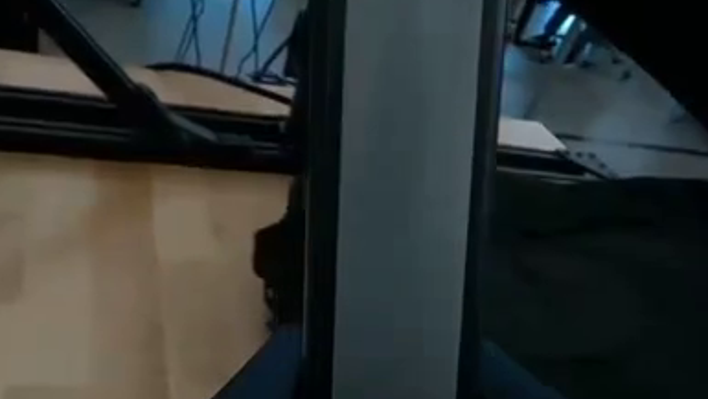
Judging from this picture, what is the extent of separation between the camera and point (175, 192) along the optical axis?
0.480 metres

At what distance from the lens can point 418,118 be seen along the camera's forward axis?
0.068 meters

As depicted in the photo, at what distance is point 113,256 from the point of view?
401 millimetres

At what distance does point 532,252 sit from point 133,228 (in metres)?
0.308

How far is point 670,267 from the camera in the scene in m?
0.467

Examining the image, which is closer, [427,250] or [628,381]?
[427,250]

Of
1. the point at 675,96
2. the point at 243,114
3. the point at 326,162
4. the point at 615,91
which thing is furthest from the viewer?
the point at 615,91

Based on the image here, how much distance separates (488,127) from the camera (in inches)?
2.72

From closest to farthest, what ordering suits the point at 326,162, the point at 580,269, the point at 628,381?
the point at 326,162 < the point at 628,381 < the point at 580,269

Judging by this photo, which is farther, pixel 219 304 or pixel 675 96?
pixel 219 304

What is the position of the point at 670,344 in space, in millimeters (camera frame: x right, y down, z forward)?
(213, 99, 411)

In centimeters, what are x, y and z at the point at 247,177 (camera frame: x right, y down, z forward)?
(-9.6, -1.9, 53.0)

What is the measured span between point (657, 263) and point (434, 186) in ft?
1.524

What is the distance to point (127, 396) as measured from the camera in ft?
1.039

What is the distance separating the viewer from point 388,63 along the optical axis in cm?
6.7

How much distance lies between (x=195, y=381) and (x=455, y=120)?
312 millimetres

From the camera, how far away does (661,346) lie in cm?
40.9

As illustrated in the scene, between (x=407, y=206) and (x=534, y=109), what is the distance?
371.0 cm

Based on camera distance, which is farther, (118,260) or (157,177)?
(157,177)

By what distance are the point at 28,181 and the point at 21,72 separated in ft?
0.538

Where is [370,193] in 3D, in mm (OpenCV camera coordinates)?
(2, -1, 68)

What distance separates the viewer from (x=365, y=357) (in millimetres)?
69

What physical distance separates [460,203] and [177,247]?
0.387 meters
